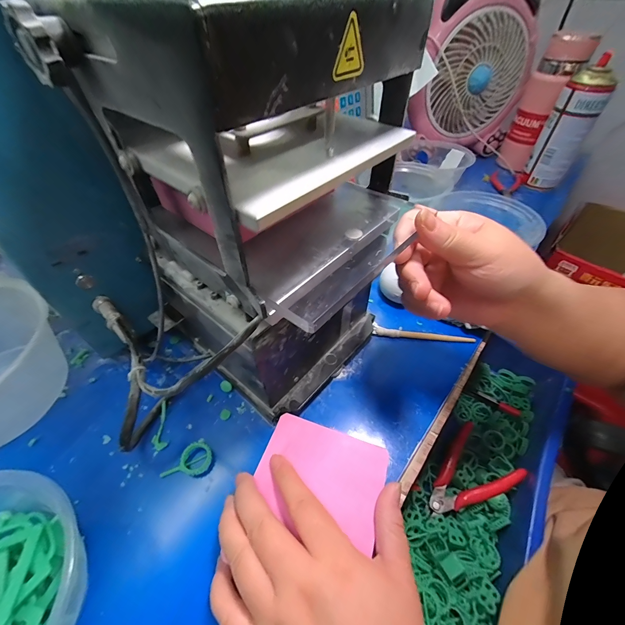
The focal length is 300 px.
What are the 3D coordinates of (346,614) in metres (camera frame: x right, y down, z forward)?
(0.018, 0.155, 0.152)

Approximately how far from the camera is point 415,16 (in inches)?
5.67

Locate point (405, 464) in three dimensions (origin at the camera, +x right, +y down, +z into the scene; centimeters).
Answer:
(7.6, 12.5, 24.4)

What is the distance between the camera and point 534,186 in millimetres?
543

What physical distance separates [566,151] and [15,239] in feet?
2.319

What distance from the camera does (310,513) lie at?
0.186 m

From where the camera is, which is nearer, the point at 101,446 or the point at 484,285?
the point at 484,285

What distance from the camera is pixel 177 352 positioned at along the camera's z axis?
1.052 feet

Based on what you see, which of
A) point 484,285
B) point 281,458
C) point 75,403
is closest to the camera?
point 484,285

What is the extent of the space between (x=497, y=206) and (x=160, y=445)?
1.617 feet

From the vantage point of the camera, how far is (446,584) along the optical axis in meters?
0.281

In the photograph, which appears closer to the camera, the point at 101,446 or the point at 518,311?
the point at 518,311

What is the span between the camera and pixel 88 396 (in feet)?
0.949

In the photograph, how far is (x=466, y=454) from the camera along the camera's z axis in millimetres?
386

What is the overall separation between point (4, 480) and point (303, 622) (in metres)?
0.202

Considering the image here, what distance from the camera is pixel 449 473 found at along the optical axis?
349 mm

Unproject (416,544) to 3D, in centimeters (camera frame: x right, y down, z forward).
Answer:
(10.9, 24.2, 31.0)

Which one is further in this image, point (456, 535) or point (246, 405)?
point (456, 535)

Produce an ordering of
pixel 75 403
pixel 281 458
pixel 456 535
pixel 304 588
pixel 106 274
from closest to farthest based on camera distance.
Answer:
pixel 304 588
pixel 281 458
pixel 106 274
pixel 75 403
pixel 456 535

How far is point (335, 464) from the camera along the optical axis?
0.746ft

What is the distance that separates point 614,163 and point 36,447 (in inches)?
45.78

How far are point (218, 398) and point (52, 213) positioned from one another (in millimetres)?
192

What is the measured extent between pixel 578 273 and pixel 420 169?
1.188 ft
